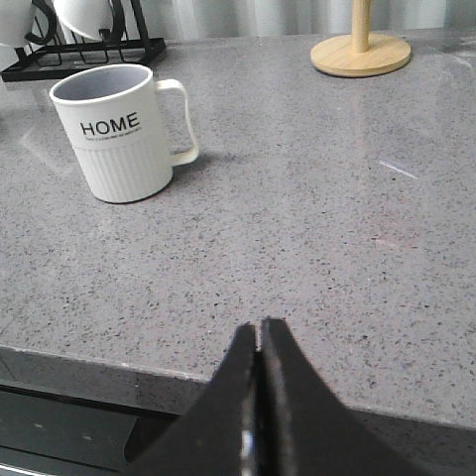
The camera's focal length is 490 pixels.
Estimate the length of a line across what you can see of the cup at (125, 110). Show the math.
True span ≈ 11.6 cm
Edge pixels: (106, 66), (159, 190)
Span in the image = √((159 − 106)² + (190 − 66)²) = 135 px
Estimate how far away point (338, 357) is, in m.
0.272
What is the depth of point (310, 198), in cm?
40.1
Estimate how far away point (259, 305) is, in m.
0.311
